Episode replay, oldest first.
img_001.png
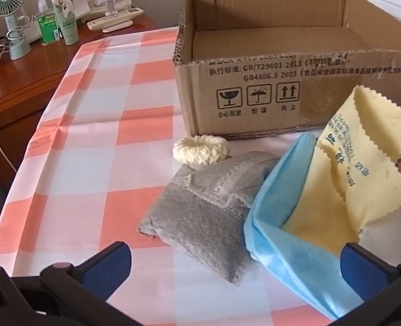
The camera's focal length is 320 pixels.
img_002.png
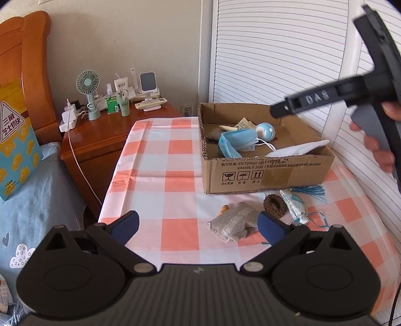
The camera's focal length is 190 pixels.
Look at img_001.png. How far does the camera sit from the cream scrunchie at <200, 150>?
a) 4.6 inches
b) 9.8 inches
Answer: b
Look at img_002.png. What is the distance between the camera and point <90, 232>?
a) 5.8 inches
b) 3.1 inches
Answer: b
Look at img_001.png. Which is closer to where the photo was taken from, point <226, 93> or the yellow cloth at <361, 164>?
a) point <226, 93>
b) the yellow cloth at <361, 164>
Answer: b
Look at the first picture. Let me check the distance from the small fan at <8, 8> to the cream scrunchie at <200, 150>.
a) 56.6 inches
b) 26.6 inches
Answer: b
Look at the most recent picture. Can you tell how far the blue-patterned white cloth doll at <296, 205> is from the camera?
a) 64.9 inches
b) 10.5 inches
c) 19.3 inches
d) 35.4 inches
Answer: b
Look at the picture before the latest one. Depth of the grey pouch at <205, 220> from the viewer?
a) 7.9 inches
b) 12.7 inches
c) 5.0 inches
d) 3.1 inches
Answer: a
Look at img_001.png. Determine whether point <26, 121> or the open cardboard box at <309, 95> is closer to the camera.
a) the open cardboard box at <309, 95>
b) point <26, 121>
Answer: a
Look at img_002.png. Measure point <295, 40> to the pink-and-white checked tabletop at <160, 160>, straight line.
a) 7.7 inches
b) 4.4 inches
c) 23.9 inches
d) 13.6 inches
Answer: c
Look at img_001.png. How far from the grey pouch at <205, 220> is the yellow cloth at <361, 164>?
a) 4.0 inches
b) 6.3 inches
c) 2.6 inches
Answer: a
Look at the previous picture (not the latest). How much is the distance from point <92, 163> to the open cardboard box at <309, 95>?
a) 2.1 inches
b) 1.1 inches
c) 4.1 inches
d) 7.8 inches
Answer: d
